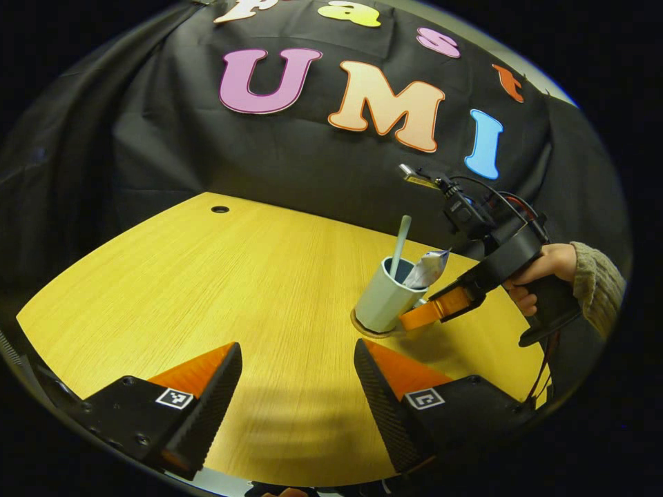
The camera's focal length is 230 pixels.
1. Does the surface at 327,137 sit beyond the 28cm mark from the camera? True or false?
true
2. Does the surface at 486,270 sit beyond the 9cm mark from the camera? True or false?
true
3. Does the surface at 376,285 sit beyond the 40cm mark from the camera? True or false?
false
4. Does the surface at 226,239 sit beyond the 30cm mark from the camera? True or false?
true
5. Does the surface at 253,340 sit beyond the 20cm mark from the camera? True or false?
true
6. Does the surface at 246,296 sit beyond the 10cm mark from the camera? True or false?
true
